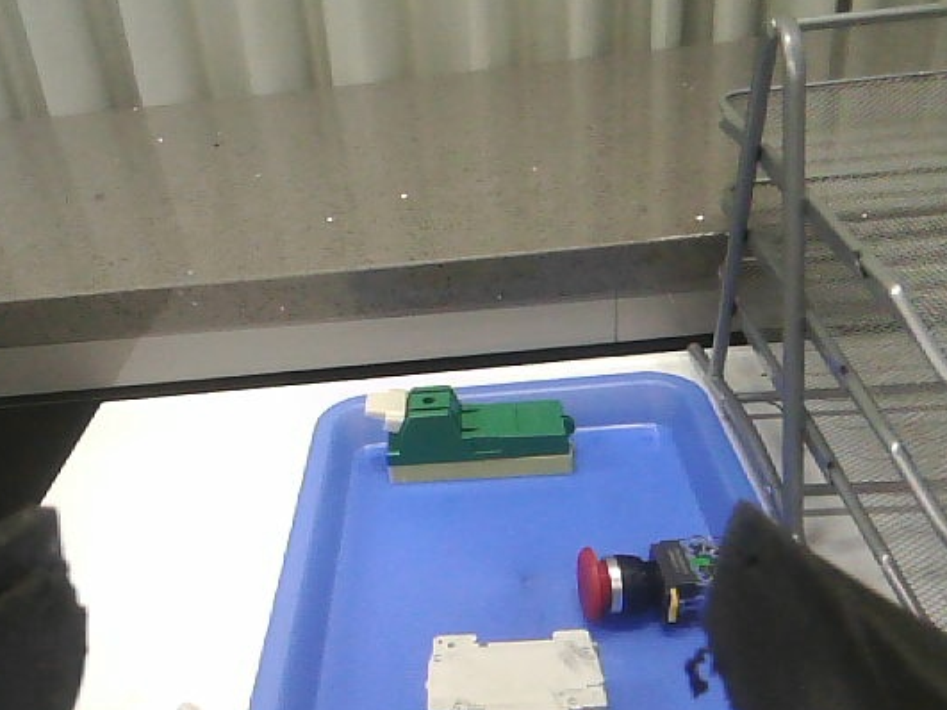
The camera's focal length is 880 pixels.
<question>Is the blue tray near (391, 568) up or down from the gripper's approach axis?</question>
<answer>Down.</answer>
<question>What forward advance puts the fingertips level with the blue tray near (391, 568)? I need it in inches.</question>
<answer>Approx. 13.1 inches.</answer>
